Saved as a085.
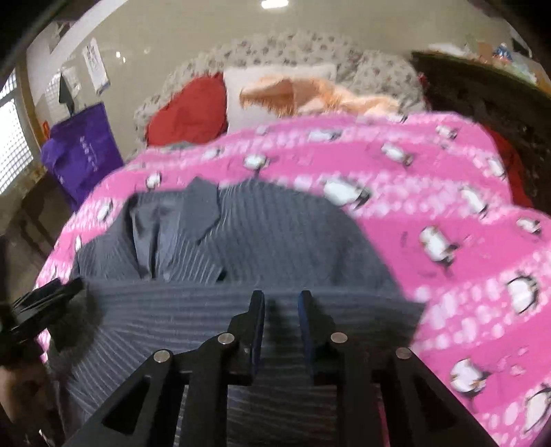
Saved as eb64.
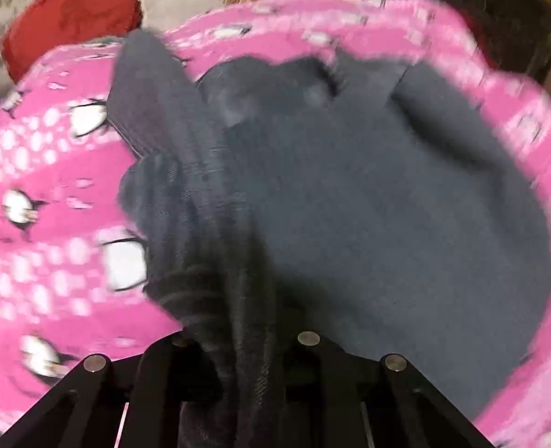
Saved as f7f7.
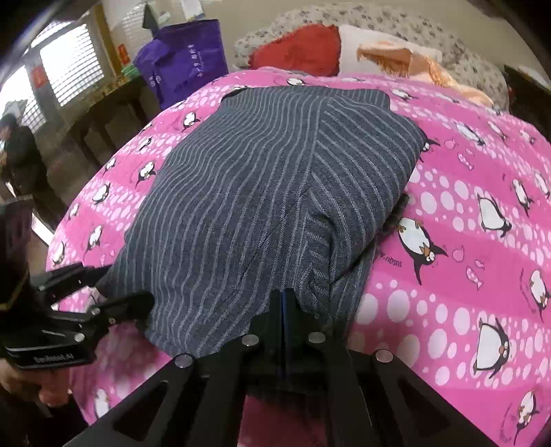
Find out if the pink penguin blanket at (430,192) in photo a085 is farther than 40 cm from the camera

no

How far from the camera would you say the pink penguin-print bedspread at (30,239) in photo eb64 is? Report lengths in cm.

18

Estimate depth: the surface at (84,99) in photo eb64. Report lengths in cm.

21

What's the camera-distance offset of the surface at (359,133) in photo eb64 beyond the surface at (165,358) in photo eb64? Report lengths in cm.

11

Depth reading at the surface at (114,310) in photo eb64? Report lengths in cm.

17

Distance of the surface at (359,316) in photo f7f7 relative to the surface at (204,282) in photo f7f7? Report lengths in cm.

11

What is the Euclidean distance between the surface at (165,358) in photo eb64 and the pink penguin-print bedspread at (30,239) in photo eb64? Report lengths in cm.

21

